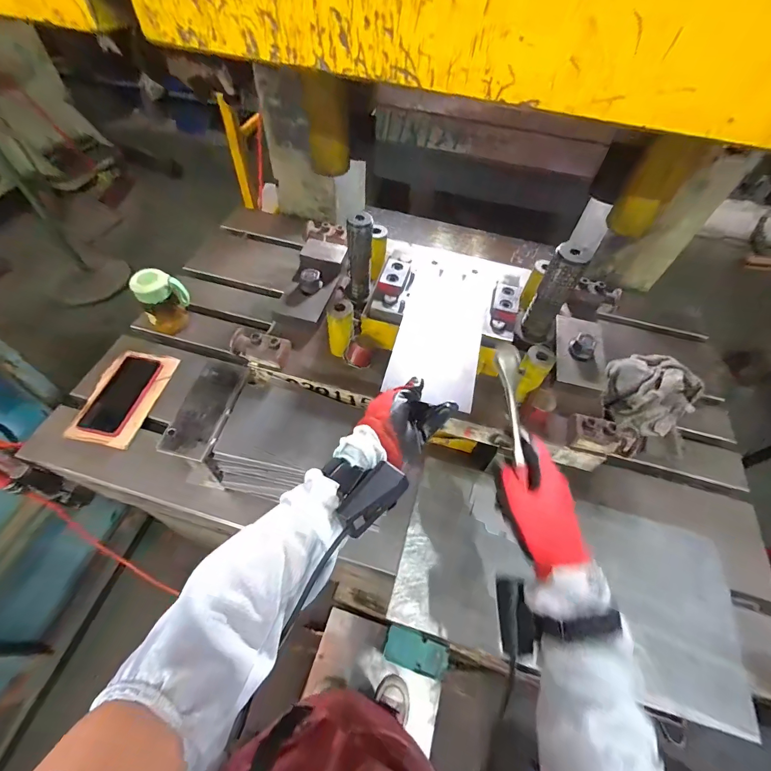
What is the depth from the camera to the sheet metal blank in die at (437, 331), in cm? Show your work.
Edge pixels: (466, 256), (430, 403)
Real size across the line of sight ≈ 23.5 cm
Size in pixels = √((466 − 430)² + (403 − 256)²) = 151 px
Focal length ≈ 380 px
Depth = focal length × real size ÷ size in pixels = 380 × 23.5 ÷ 151 = 59.1 cm
